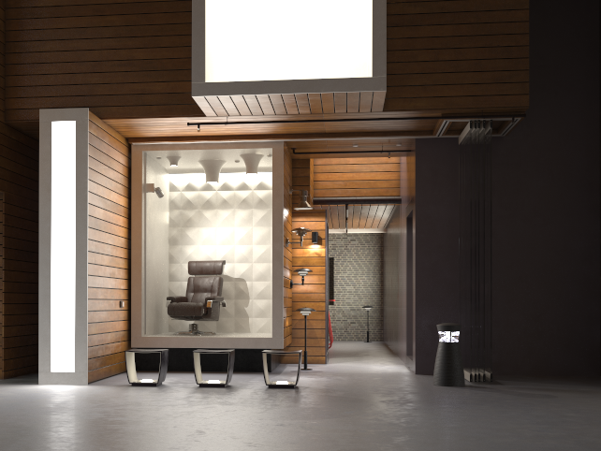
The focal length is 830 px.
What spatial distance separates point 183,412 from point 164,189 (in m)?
5.95

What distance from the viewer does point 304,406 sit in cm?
724

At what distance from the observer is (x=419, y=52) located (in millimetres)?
9574

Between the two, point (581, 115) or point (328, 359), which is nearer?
point (581, 115)

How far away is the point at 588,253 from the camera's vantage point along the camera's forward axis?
10.7 meters

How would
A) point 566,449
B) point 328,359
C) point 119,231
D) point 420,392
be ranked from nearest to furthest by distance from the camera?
point 566,449 → point 420,392 → point 119,231 → point 328,359

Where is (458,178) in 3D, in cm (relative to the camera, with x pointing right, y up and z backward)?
(200, 59, -1083)

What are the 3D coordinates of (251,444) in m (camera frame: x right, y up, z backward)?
(-0.31, -1.41, -5.23)

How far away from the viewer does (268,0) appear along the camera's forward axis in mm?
10539

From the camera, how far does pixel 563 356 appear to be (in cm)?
1055

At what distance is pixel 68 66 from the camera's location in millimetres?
9792

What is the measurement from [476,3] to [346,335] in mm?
11659

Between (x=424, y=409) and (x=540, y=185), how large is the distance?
4614 mm

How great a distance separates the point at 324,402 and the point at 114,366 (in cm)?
357

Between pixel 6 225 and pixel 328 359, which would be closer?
pixel 6 225

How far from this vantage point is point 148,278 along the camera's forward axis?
11146 mm

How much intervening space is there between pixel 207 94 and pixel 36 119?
7.89 ft

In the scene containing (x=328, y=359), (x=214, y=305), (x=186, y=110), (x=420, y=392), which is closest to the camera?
(x=420, y=392)

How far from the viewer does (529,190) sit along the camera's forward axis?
10.8 metres

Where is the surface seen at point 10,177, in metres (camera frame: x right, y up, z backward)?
(-3.51, 0.59, -9.90)

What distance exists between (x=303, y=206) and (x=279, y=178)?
1.15 meters

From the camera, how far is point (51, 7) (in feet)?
32.4

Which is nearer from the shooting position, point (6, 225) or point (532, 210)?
point (6, 225)
